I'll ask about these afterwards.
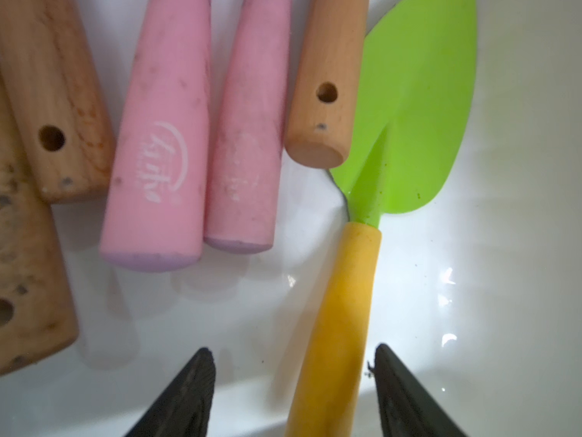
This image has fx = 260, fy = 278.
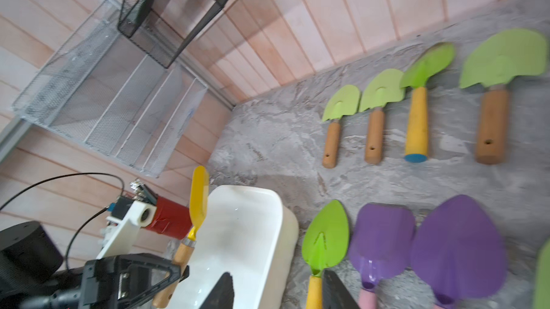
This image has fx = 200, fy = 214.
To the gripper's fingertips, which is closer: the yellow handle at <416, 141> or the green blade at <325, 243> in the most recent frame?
the green blade
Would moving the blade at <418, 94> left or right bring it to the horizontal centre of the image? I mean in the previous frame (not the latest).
left
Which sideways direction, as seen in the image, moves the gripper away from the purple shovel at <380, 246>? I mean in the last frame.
left
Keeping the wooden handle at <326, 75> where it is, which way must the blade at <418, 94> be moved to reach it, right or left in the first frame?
left
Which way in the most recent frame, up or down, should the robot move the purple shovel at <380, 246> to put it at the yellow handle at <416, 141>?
up
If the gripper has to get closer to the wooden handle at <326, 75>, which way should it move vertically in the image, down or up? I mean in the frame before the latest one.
up
